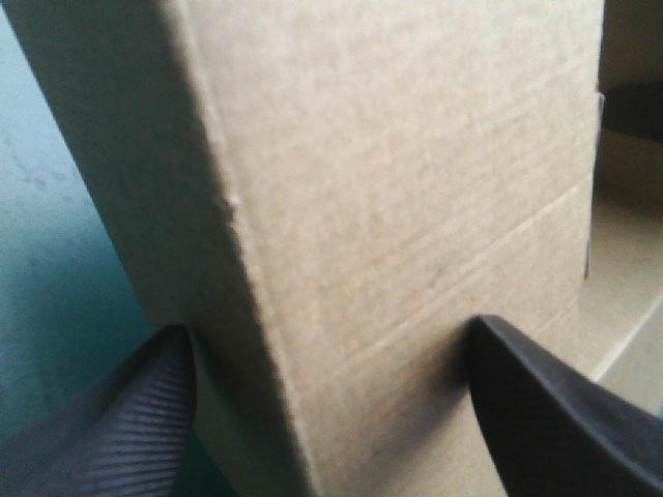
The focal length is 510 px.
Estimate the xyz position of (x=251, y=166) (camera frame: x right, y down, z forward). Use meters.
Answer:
(-0.011, -0.008, 0.072)

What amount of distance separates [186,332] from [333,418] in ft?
0.12

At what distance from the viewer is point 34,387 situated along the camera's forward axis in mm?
269

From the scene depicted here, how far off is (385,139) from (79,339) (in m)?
0.26

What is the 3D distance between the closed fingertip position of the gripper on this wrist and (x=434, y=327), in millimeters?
26

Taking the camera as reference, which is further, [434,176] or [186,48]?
[434,176]

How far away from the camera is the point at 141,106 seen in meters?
0.08

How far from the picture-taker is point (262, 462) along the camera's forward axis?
4.74 inches

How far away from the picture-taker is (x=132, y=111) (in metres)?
0.09

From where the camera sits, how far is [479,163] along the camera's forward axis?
0.10m

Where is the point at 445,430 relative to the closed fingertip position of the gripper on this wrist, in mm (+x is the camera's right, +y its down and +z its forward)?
(27, 18, 4)

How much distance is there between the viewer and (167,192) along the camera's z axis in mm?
90

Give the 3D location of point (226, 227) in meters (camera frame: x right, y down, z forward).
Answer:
(-0.015, 0.001, 0.075)

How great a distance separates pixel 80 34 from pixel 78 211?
239 millimetres

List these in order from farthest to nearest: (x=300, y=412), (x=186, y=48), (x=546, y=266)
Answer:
(x=546, y=266)
(x=300, y=412)
(x=186, y=48)

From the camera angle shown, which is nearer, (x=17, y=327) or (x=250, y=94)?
(x=250, y=94)

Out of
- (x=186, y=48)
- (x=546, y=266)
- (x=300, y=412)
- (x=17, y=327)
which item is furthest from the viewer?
(x=17, y=327)

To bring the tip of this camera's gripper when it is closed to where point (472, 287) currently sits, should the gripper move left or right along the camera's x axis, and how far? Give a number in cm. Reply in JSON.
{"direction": "right", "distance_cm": 3.0}

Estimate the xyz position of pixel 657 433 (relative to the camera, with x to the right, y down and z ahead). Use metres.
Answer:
(0.045, 0.029, 0.071)

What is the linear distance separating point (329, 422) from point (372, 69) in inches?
2.52

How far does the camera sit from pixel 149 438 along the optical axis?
0.09 meters

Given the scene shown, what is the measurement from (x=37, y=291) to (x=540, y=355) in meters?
0.27

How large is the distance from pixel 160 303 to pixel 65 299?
0.594 feet

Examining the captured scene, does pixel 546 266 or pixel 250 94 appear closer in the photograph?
pixel 250 94

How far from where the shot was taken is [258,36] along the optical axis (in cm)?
6.7

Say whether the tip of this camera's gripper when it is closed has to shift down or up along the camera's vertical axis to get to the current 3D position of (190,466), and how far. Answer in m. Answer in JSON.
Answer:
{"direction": "down", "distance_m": 0.103}

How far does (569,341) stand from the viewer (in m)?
0.15
